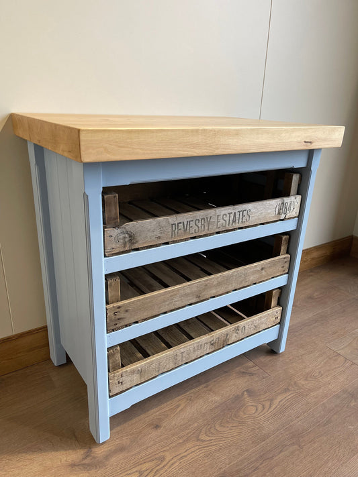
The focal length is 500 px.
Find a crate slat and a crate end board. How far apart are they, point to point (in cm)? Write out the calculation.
Crate slat: pixel (193, 291), depth ≈ 177.2 cm
Crate end board: pixel (198, 223), depth ≈ 168.3 cm
Difference in the image plane ≈ 23.9 cm
Depth difference = 177.2 − 168.3 = 8.9 cm
Distance = √(difference in the image plane² + depth difference²) = √(23.9² + 8.9²) = 25.5 cm
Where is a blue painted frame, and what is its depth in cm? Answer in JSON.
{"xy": [161, 253], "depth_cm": 161.8}
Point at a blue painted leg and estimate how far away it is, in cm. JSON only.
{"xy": [97, 304], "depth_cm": 154.1}
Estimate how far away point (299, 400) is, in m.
1.983
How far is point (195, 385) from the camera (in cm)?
202.2
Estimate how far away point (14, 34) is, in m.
1.699
